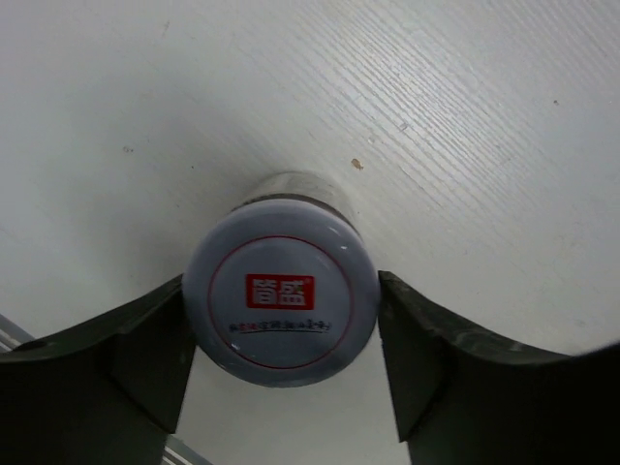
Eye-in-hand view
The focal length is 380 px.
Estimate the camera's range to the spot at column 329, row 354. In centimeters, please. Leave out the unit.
11.9
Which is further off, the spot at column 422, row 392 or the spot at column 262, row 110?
spot at column 262, row 110
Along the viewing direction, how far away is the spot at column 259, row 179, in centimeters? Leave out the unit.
20.1
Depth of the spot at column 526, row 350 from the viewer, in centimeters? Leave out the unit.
7.3
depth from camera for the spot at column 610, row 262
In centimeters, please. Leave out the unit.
20.5
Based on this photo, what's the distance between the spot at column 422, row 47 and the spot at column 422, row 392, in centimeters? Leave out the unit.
16.0
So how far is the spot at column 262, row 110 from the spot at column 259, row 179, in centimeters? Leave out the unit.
3.5
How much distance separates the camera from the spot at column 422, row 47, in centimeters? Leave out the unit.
18.1
